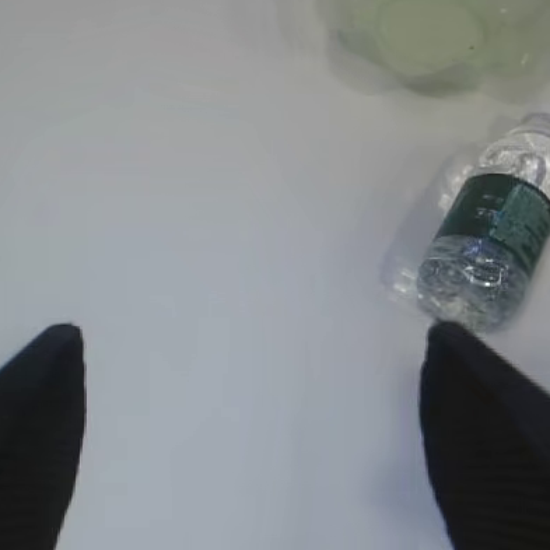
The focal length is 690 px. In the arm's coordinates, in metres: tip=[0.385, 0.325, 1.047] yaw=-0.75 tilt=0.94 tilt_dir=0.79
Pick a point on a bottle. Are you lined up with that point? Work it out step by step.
Bottle: pixel (487, 230)
Spot straight below the gripper: (225, 546)
Offset right in the image ≈ 0.146 m
Offset up in the image ≈ 0.158 m
Image right, in the arm's axes = (cos(yaw), sin(yaw)) = (cos(-0.75), sin(-0.75)) = (0.732, -0.682)
Image up, in the arm's axes = (-sin(yaw), cos(yaw)) = (0.682, 0.732)
Move = offset right · image right + offset up · image up = 0.146 · (0.732, -0.682) + 0.158 · (0.682, 0.732) = (0.215, 0.016) m
New position = tip + move = (0.385, 0.325) + (0.215, 0.016) = (0.600, 0.341) m
Length of the move = √(0.215² + 0.016²) = 0.216 m
Lined up (within 0.02 m)? 0.216 ≥ 0.02, so no
